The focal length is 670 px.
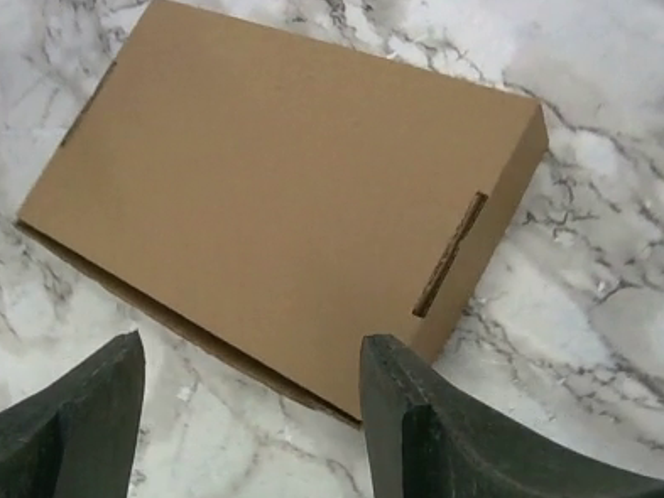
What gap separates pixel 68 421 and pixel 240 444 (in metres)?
0.184

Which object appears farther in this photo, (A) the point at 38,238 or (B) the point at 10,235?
(B) the point at 10,235

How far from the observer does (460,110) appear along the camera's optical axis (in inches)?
9.96

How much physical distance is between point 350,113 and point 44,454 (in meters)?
0.207

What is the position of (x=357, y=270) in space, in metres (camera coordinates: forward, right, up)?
(0.242, 0.009, -0.008)

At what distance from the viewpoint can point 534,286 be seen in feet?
0.831

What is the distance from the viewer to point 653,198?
251mm

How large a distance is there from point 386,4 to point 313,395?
0.630 feet

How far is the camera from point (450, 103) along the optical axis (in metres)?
0.255

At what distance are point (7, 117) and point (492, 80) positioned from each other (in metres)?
0.278

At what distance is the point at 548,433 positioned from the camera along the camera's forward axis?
0.766 ft

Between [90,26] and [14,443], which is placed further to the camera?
[90,26]

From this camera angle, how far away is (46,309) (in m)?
0.323

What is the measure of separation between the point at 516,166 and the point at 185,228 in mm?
132

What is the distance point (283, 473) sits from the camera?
0.257m

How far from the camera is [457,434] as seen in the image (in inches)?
3.47

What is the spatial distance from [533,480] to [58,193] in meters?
0.283

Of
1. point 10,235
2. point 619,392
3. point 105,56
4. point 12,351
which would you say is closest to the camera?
point 619,392

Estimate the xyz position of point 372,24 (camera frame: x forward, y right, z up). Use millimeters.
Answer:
(320, 19, 107)

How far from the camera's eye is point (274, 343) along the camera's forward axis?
9.52 inches

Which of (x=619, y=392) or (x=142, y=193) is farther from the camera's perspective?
(x=142, y=193)

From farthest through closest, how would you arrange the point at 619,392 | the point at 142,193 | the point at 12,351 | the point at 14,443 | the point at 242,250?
the point at 12,351
the point at 142,193
the point at 242,250
the point at 619,392
the point at 14,443

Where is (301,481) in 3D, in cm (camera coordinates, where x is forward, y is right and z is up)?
(25.4, -1.2, -9.0)
